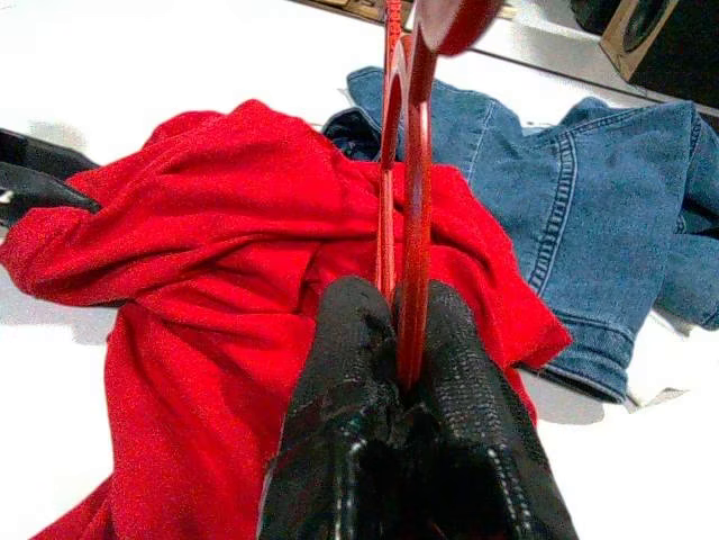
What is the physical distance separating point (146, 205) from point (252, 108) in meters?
0.072

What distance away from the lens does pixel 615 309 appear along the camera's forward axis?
0.251 metres

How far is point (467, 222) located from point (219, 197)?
0.118 m

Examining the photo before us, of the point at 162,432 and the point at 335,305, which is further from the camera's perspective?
the point at 162,432

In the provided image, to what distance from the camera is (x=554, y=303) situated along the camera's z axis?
25.4 cm

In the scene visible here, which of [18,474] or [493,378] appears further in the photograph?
[18,474]

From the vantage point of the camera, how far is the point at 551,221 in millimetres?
286

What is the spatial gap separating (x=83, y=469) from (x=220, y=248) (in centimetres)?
9.9

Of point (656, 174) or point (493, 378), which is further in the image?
point (656, 174)

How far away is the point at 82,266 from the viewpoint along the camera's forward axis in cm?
20.0

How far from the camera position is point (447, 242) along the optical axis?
206 mm

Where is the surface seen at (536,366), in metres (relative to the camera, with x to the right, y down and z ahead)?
(0.082, 0.046, 0.209)

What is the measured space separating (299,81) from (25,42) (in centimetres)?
23.4

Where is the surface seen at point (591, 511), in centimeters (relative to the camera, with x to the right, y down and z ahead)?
(10.6, 11.0, 20.6)

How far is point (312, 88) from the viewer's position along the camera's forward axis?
0.450 metres

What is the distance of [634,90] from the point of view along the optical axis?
66.8cm

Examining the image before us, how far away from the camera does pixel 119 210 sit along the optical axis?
0.212 metres
